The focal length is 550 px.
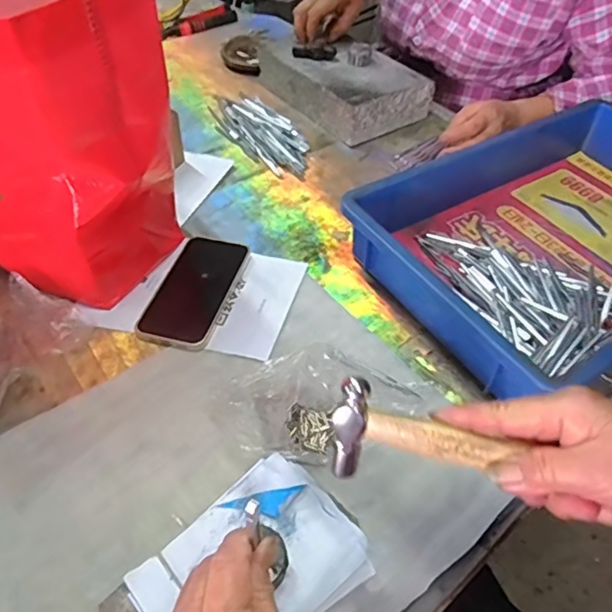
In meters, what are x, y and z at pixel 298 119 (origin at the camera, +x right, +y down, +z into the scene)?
(-0.011, -0.277, 0.811)

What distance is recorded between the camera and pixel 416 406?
47.5 cm

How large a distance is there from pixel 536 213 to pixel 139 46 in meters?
0.48

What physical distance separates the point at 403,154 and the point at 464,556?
0.53m

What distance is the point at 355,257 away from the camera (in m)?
0.61

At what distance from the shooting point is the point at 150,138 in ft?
1.59

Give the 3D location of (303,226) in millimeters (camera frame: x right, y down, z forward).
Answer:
(-3, -92, 636)

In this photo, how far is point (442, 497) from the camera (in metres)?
0.43

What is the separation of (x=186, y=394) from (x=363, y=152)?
439 millimetres

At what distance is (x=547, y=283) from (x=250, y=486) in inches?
14.17

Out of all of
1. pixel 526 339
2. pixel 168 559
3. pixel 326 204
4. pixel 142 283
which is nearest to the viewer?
pixel 168 559

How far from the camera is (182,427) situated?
465 mm

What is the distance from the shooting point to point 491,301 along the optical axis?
21.29 inches

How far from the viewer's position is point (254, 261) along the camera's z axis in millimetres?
600

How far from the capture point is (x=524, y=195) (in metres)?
0.69

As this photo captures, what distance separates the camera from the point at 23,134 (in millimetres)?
402

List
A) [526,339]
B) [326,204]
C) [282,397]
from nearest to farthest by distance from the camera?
[282,397], [526,339], [326,204]

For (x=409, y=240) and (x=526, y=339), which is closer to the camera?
(x=526, y=339)

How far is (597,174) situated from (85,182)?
63.0 cm

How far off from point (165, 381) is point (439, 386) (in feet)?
0.82

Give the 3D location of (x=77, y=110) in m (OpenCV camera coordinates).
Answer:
(-0.171, -0.146, 0.409)

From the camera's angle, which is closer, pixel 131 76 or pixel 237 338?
pixel 131 76

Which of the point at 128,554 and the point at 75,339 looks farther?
the point at 75,339
